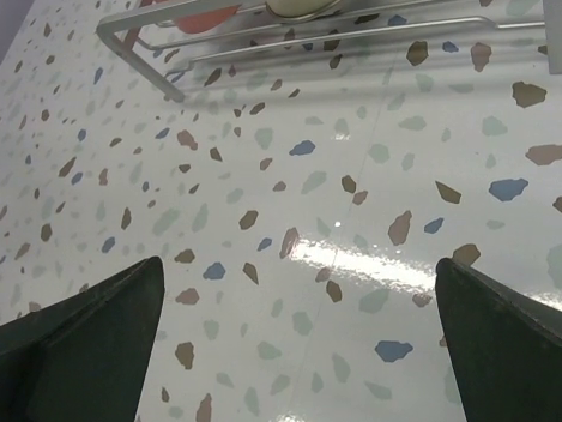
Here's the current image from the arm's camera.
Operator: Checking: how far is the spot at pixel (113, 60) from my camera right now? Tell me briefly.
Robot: Roughly 50.2 centimetres from the viewpoint.
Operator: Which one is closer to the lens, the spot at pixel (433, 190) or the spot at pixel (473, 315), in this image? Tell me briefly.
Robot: Going with the spot at pixel (473, 315).
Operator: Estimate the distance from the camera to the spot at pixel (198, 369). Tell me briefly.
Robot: 30.0 centimetres from the camera.
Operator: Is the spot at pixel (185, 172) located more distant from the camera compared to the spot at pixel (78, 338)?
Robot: yes
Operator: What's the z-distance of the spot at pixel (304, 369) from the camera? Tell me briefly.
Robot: I'd estimate 26.2 centimetres.
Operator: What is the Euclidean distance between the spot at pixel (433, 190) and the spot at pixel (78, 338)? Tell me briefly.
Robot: About 21.0 centimetres apart.
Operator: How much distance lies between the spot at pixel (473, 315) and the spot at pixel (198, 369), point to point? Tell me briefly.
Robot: Approximately 22.4 centimetres.
